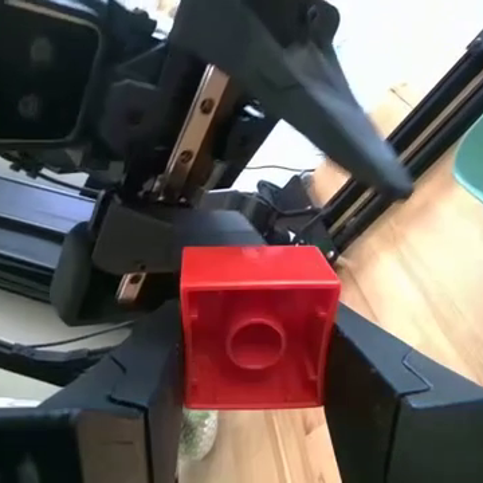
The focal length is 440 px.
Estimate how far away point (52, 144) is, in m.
0.17
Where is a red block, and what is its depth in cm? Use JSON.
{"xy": [258, 290], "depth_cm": 8.6}
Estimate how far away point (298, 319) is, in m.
0.09
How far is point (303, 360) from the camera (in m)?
0.09
